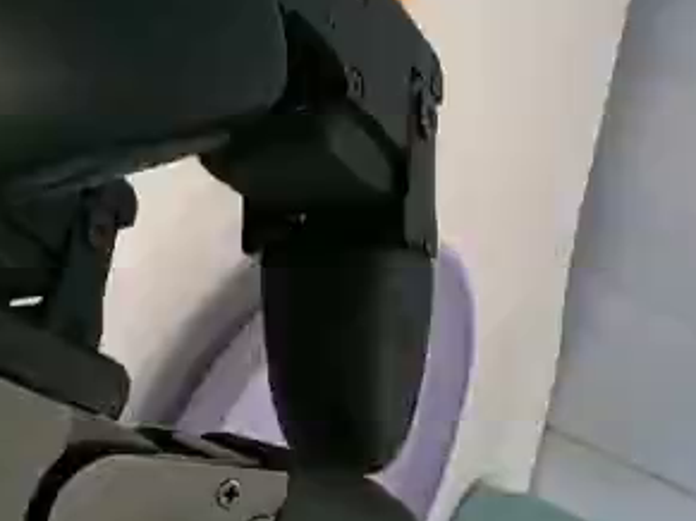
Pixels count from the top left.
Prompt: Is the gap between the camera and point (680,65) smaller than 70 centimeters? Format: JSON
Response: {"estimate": true}

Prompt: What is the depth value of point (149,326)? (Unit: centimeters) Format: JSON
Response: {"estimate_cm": 25.1}

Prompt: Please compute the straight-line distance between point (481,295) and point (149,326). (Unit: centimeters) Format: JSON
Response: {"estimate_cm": 23.6}

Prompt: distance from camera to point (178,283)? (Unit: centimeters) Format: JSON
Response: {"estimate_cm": 25.6}

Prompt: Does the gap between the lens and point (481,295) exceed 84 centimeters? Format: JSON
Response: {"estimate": false}

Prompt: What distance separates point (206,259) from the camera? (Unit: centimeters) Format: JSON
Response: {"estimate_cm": 26.6}

